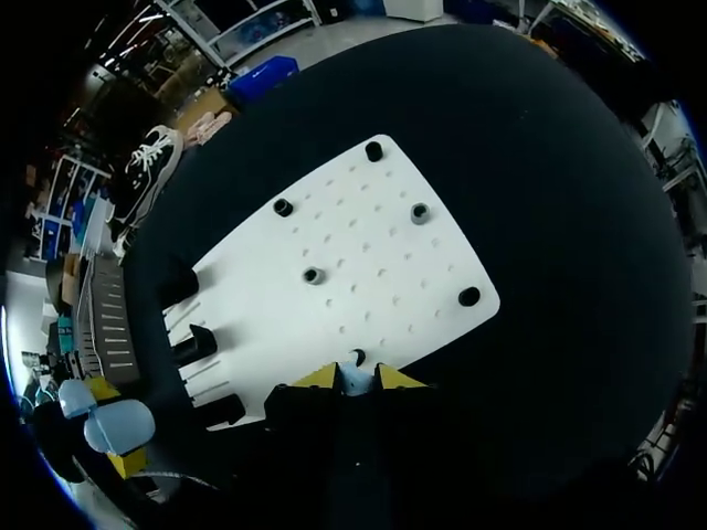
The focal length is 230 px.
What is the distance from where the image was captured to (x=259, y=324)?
0.166 metres

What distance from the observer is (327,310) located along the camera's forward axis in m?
0.155

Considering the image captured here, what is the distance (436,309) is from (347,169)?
12.0 cm

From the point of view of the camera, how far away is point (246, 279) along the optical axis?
0.569ft

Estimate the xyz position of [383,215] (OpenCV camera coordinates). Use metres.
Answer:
(0.017, -0.042, 0.153)

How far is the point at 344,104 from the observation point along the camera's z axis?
0.606ft

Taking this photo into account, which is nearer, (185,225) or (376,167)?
(376,167)

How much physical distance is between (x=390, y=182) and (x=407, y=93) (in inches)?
4.54

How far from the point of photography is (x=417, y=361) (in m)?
0.143

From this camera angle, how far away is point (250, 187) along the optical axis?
196 millimetres

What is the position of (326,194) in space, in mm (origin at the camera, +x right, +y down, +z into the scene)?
(-24, -62, 165)

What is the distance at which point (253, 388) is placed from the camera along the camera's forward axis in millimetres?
162

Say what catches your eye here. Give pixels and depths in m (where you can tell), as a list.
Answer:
- board [365,258]: 0.153 m
- case [115,424]
- small pale earbud [356,383]

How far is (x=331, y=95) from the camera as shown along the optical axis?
0.191 meters

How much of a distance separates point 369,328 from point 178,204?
0.949 ft

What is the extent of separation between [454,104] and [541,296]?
0.182 meters

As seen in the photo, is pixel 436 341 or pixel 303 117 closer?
pixel 436 341

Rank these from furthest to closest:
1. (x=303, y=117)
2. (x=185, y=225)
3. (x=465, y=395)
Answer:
(x=185, y=225) > (x=303, y=117) > (x=465, y=395)
